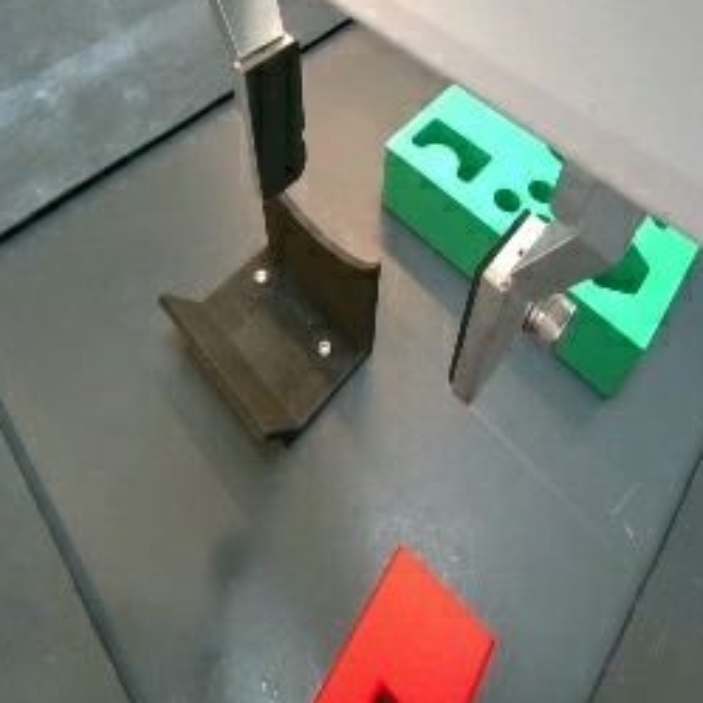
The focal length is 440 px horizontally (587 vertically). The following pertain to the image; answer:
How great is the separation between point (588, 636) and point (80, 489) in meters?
0.327

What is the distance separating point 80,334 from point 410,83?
15.51 inches

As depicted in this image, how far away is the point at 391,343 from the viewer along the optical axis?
0.348 meters

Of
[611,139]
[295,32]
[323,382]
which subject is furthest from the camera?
[295,32]

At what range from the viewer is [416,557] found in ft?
0.910

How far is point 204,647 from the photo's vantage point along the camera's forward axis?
252 millimetres

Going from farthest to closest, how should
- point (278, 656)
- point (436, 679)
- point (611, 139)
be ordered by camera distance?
point (278, 656) → point (436, 679) → point (611, 139)

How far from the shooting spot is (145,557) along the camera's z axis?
27.3cm

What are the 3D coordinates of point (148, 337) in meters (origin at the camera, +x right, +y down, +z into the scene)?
(-0.160, -0.008, 0.344)

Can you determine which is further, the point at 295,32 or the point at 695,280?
the point at 295,32

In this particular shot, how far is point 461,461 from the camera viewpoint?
30.6 cm

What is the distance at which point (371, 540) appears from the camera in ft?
0.923

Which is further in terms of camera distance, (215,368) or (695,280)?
(695,280)

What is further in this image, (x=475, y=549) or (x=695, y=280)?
(x=695, y=280)

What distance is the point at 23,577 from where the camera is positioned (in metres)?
0.242

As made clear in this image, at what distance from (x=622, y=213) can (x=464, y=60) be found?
0.040m

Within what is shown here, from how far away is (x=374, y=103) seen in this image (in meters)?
0.487

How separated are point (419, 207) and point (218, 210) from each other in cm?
18.4

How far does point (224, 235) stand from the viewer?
0.394m

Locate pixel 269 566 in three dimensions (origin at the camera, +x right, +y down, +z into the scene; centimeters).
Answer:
(-5.1, 10.0, 27.3)

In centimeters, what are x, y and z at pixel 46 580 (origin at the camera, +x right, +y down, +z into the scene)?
(-17.4, 9.8, 24.7)

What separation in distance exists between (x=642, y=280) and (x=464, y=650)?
243mm

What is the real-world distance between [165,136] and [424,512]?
378mm
